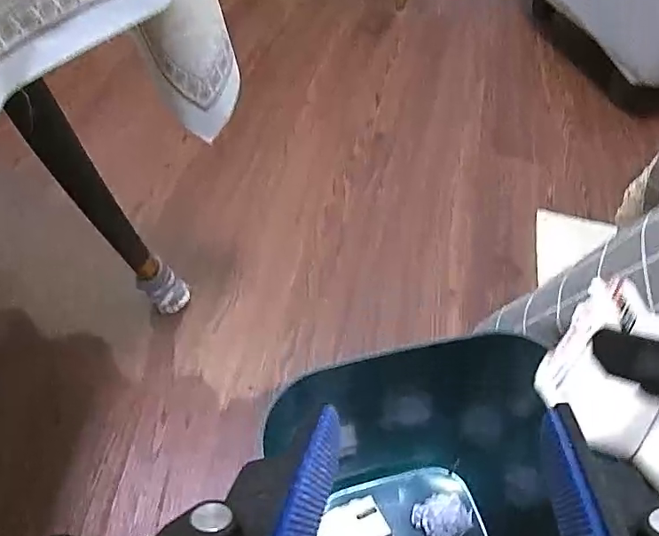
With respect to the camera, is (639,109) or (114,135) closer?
(114,135)

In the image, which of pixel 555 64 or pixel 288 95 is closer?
pixel 288 95

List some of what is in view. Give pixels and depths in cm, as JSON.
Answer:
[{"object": "dark teal bin", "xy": [498, 372], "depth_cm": 40.1}]

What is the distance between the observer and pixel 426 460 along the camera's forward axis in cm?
57.1

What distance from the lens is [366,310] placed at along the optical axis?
71.7 cm

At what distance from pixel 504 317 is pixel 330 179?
476 mm

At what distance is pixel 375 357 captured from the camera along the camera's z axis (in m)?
0.358

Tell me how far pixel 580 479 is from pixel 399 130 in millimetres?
897

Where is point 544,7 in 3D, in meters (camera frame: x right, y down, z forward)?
(0.540, -0.702, 1.249)

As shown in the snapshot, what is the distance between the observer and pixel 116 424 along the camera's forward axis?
0.617 m

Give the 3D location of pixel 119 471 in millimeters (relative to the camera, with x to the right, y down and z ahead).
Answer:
(-258, 234, 582)

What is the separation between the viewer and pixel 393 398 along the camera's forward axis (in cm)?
42.5

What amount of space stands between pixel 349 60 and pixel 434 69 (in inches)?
6.95

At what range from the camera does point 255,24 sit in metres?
1.158

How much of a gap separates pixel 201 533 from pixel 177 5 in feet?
1.277

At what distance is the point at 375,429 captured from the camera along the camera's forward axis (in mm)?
482

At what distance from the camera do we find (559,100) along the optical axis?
3.321 feet

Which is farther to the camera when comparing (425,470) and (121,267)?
(121,267)
